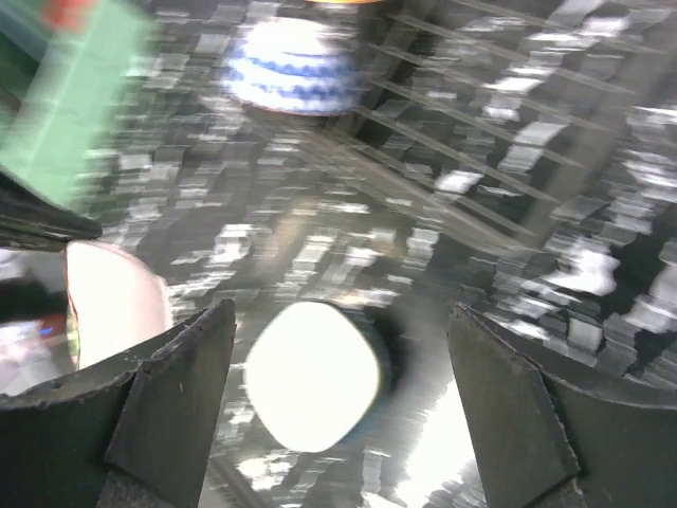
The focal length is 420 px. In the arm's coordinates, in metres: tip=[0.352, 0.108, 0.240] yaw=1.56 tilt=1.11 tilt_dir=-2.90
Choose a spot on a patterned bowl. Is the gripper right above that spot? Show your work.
Patterned bowl: at (288, 69)
Spot straight below the gripper: (462, 323)
Offset right in the image ≈ -0.103 m
Offset up in the image ≈ 0.202 m
Image right, in the arm's axes = (cos(yaw), sin(yaw)) = (cos(1.56), sin(1.56)) = (0.011, 1.000)
Image up, in the arm's axes = (-sin(yaw), cos(yaw)) = (-1.000, 0.011)
Move = offset right × image right + offset up × image up = -0.103 × (0.011, 1.000) + 0.202 × (-1.000, 0.011) = (-0.203, -0.101) m
Target = tip + move = (0.352, 0.108) + (-0.203, -0.101) = (0.149, 0.007) m
Length of the move = √((-0.203)² + (-0.101)²) = 0.227 m
Lined up (within 0.02 m)? 0.227 ≥ 0.02, so no
